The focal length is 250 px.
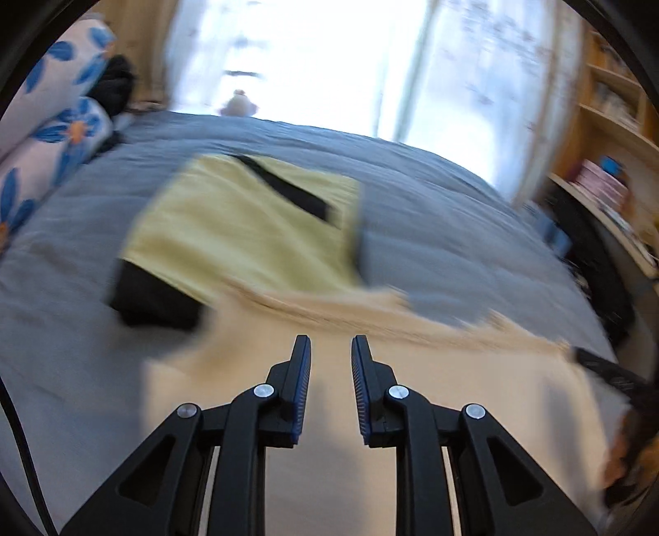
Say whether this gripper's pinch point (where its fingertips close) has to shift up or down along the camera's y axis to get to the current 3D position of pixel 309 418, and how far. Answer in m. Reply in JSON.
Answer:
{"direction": "down", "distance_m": 0.064}

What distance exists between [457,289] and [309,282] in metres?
0.235

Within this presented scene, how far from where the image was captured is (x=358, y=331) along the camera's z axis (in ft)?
0.696

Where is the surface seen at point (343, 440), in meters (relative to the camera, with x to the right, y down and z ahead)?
(0.011, 0.114, 0.157)

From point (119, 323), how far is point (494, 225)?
783 mm

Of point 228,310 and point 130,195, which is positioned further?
point 130,195

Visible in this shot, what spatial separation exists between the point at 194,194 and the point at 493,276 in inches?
19.63

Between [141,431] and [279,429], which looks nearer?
[279,429]

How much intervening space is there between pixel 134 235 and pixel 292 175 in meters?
0.238

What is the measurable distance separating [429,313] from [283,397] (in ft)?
0.864

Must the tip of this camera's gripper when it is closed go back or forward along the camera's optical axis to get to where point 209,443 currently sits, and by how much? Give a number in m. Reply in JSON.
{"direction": "back", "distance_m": 0.072}

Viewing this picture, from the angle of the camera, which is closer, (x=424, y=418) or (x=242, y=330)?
(x=424, y=418)

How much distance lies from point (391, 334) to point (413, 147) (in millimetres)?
996

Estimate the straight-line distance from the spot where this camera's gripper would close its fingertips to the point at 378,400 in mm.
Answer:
61

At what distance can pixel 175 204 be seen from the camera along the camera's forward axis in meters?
0.245

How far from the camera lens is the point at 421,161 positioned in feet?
2.601

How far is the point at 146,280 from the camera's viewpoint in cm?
18.6

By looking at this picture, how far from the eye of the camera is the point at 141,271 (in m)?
0.187

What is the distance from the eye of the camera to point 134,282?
18.0 centimetres

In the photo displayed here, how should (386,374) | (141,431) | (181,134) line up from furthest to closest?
(181,134) → (141,431) → (386,374)

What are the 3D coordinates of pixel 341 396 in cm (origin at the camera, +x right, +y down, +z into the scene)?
(1.0, 8.8, 18.0)

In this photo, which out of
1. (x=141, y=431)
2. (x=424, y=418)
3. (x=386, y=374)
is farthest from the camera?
(x=141, y=431)

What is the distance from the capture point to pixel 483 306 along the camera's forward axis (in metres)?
0.331

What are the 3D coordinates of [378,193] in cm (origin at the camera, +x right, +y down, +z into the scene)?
(10.1, -17.4, 48.1)

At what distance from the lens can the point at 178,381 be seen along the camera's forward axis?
0.151 meters

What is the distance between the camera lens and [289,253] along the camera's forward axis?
25.7 centimetres

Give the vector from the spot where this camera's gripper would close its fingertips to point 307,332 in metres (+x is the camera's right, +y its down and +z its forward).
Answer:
(-0.016, 0.007, 0.069)
